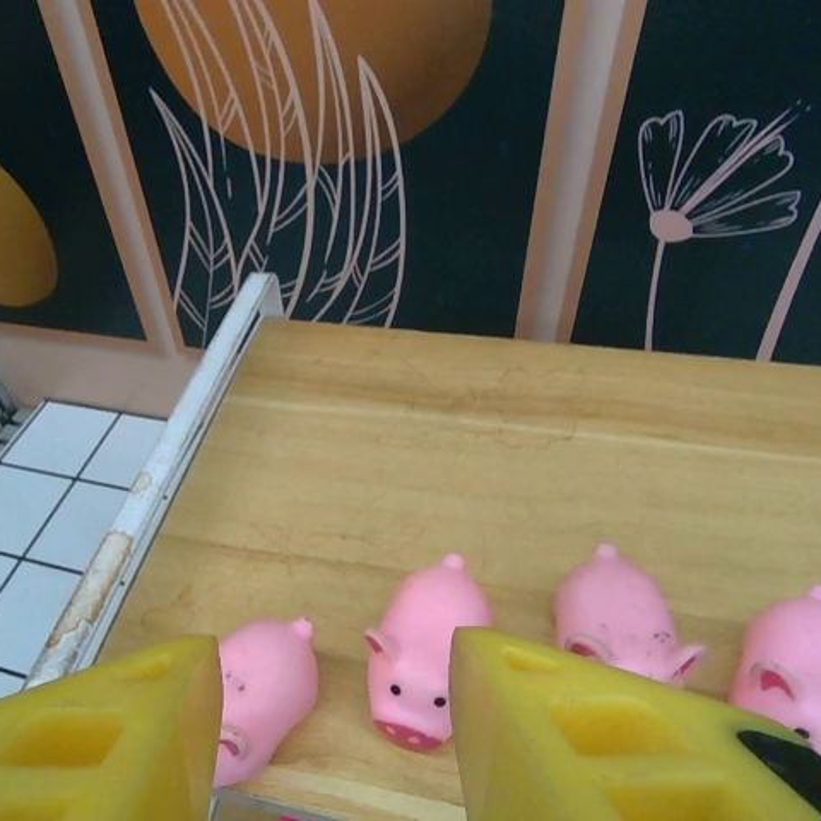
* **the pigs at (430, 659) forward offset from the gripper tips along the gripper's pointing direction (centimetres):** 6
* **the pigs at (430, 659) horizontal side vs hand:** right
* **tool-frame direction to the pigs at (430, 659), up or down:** down
